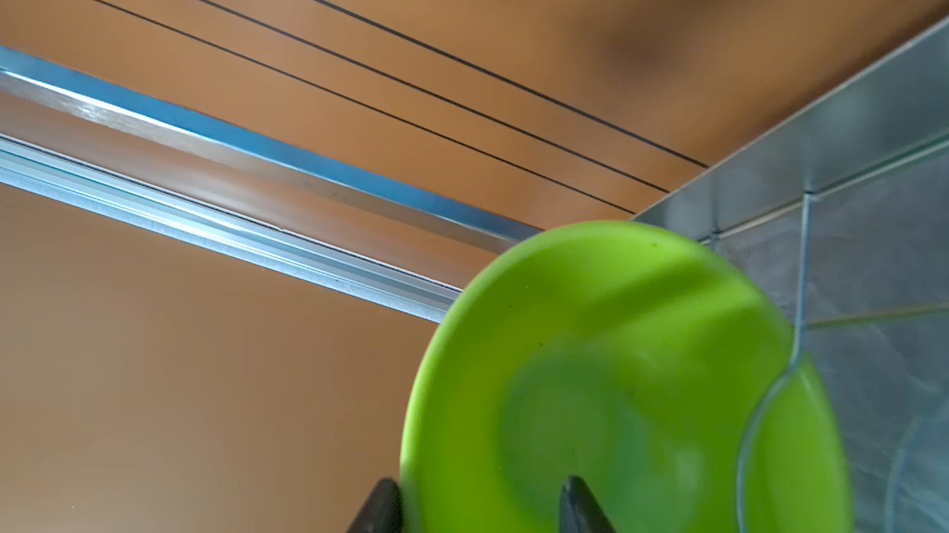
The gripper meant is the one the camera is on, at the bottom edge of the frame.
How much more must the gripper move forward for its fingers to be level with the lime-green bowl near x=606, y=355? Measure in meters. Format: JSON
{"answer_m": 0.05}
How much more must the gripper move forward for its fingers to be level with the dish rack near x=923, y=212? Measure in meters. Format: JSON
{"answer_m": 0.07}
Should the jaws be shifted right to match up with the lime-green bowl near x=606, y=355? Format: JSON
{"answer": true}
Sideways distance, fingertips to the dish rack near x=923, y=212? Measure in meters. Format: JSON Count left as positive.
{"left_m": -0.14}
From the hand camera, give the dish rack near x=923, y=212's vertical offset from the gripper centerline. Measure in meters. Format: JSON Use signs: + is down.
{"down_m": -0.03}
